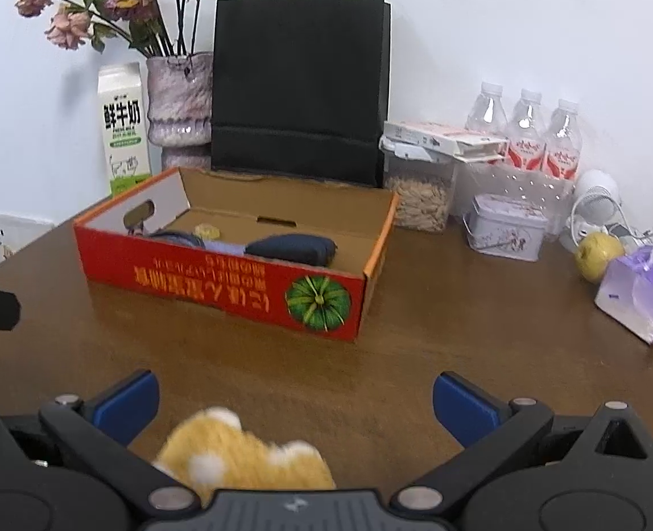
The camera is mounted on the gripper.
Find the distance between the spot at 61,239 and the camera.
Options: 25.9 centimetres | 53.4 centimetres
53.4 centimetres
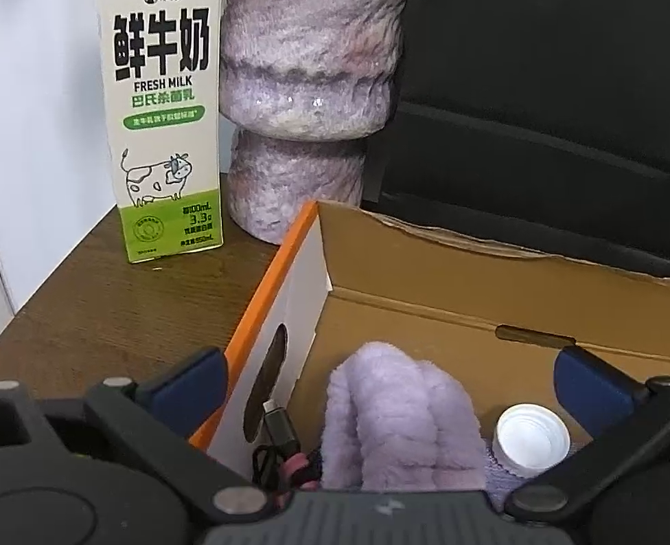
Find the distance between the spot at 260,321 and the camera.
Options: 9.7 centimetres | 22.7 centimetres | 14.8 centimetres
22.7 centimetres
